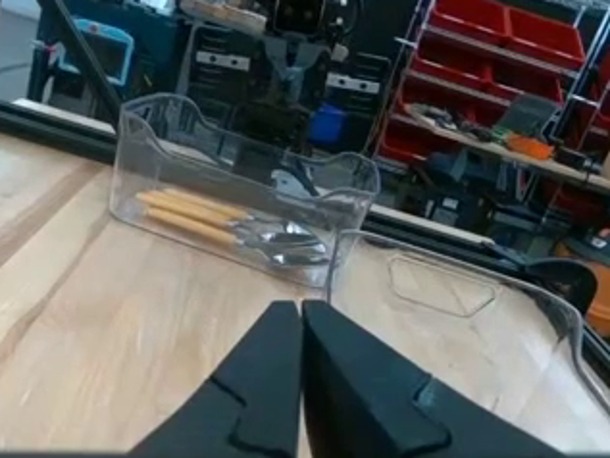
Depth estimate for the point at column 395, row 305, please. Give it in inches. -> 24.1 inches.
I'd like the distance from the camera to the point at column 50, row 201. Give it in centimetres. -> 56.5 centimetres.
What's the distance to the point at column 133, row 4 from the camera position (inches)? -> 93.2 inches.
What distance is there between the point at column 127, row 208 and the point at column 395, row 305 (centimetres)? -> 27.3 centimetres.
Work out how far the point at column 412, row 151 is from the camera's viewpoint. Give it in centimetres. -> 361.9 centimetres.
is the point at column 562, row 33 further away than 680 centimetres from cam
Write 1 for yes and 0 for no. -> 0
